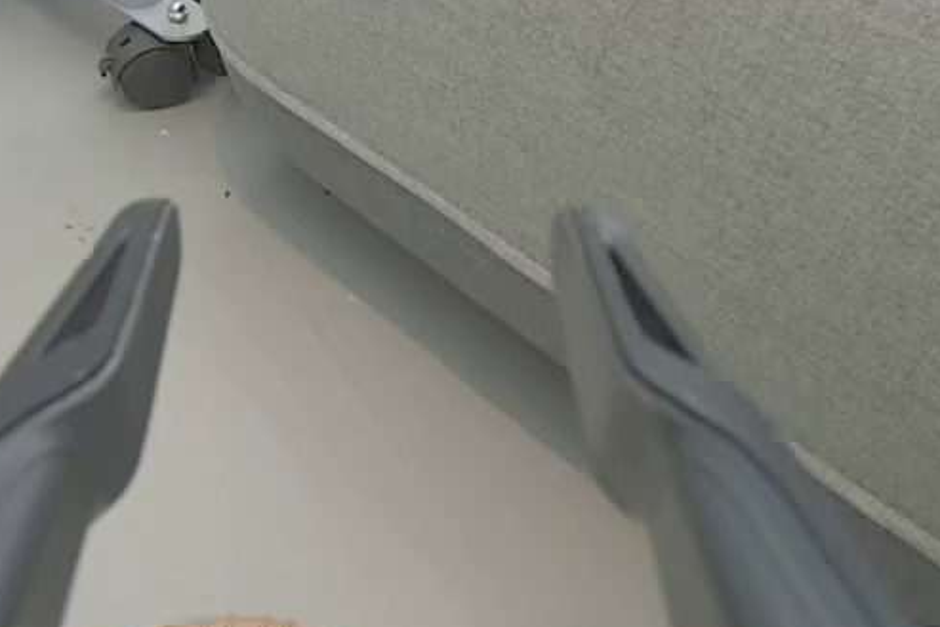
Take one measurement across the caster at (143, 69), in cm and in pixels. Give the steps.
True size: about 6.4 cm
Endpoints: (103, 53), (195, 89)
Apparent size = sqrt((195 - 103)^2 + (89 - 53)^2) = 99 px
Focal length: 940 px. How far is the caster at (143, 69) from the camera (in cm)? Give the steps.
Depth = focal length * true size / apparent size = 940 * 6.4 / 99 = 60.8 cm
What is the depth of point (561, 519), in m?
0.45
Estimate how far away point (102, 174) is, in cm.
58.0
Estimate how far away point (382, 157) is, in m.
0.44
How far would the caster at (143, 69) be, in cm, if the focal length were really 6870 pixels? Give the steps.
Depth = focal length * true size / apparent size = 6870 * 6.4 / 99 = 444.1 cm
